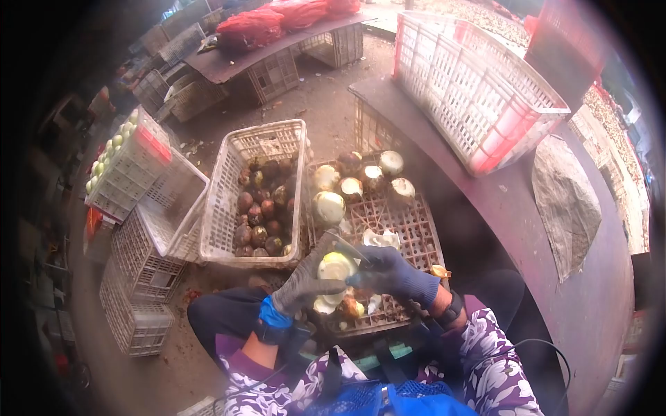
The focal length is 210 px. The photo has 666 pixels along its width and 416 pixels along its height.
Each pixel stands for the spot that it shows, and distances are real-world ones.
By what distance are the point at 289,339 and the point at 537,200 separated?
0.656 meters

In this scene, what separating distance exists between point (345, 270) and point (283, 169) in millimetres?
524

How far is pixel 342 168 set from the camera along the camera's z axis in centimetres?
51.1

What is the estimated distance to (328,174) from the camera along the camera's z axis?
50.2 cm

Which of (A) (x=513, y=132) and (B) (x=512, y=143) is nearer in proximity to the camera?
(A) (x=513, y=132)

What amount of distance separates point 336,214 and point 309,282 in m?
0.221

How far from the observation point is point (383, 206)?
0.532 m

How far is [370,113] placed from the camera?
0.583 metres

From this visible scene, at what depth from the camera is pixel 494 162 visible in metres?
0.389

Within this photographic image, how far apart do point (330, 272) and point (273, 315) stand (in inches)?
4.25

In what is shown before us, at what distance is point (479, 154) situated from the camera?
0.391 metres

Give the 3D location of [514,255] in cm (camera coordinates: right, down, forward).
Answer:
(40.5, 6.3, 37.7)

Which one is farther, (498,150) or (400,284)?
(498,150)

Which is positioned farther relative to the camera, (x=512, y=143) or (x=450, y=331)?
(x=512, y=143)

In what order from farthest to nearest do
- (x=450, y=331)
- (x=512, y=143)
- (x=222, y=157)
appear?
(x=222, y=157)
(x=512, y=143)
(x=450, y=331)

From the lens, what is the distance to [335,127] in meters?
0.862

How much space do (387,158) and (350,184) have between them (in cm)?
12.5

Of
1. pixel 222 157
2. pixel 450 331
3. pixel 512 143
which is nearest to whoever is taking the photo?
pixel 450 331

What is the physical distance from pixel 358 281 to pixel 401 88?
0.571 metres

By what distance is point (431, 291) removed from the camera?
298 mm

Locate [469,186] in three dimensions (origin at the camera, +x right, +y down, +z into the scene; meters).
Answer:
(0.308, -0.103, 0.445)

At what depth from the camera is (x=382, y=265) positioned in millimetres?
304

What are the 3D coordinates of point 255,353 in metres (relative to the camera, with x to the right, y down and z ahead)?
(-0.136, 0.196, 0.273)
